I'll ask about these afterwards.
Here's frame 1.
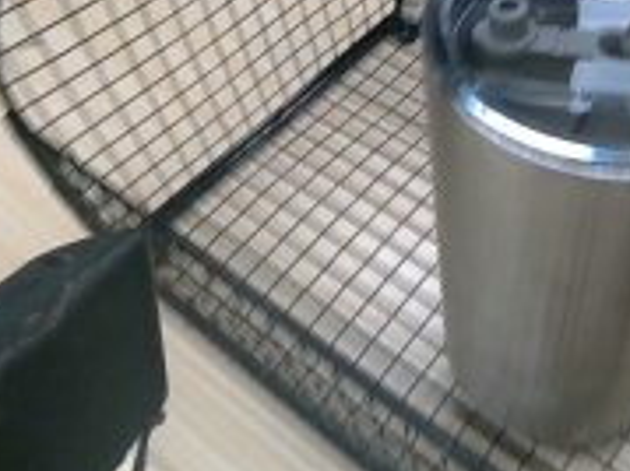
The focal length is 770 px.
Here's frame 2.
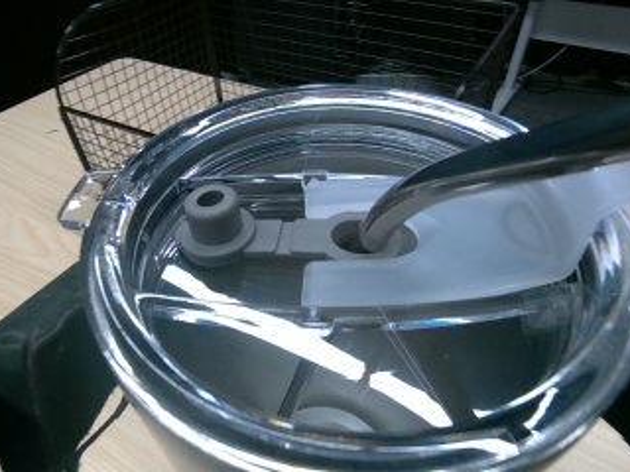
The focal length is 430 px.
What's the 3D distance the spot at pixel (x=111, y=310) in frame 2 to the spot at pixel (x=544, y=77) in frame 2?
About 232.7 centimeters.
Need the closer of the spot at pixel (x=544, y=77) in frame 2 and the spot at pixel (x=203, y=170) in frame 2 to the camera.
The spot at pixel (x=203, y=170) in frame 2 is closer.
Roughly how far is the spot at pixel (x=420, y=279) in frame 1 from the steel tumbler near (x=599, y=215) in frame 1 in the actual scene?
roughly 17.2 centimeters
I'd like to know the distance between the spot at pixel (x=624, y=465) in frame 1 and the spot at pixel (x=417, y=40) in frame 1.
That's roughly 25.1 centimeters.
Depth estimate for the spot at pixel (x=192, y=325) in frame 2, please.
That's 7.0 centimeters.
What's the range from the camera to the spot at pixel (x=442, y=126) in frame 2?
It's roughly 11.3 centimeters from the lens.
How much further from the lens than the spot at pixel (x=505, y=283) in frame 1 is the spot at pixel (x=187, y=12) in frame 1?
Around 27.1 centimeters deeper.
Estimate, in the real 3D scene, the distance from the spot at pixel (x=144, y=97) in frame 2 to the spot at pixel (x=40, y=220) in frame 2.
They're about 25.5 centimeters apart.
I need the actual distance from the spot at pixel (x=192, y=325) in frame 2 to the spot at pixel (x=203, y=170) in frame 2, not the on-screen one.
They're about 4.7 centimeters apart.
